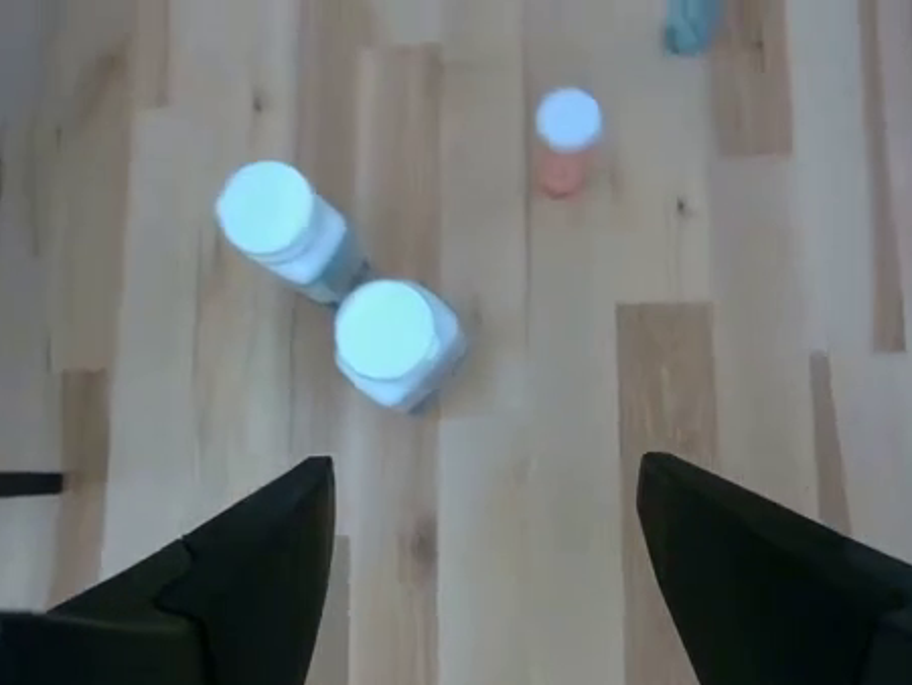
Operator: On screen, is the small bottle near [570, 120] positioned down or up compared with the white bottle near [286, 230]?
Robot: up
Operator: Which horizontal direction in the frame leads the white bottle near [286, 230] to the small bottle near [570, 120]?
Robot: right
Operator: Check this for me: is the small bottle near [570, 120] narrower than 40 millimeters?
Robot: Yes
